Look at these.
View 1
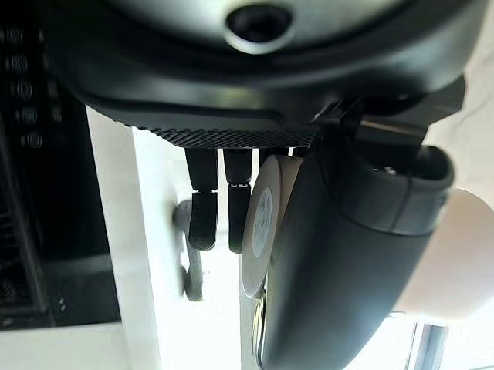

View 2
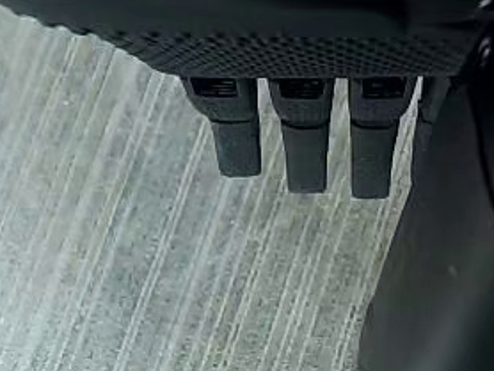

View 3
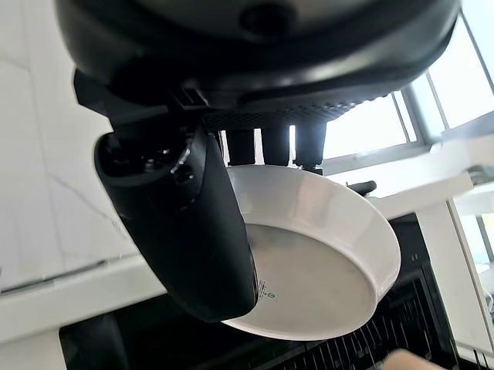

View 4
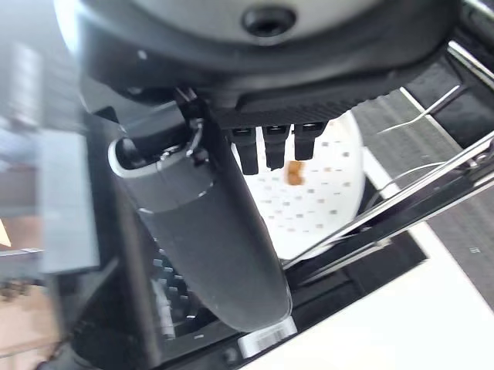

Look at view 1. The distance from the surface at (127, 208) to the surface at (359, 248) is 0.265 m.
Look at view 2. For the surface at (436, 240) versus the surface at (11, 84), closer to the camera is the surface at (436, 240).
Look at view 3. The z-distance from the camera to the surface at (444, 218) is 0.405 m.
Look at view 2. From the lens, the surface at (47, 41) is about 0.688 m away.
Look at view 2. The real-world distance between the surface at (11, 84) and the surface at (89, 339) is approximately 0.310 m.
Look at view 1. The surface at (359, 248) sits 0.056 m from the camera.
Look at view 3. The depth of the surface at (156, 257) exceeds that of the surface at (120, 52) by 0.023 m.
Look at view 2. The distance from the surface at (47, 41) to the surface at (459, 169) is 0.699 m.
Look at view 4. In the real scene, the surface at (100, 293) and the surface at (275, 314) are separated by 0.101 m, point to point.
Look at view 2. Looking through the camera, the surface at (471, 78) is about 0.060 m away.
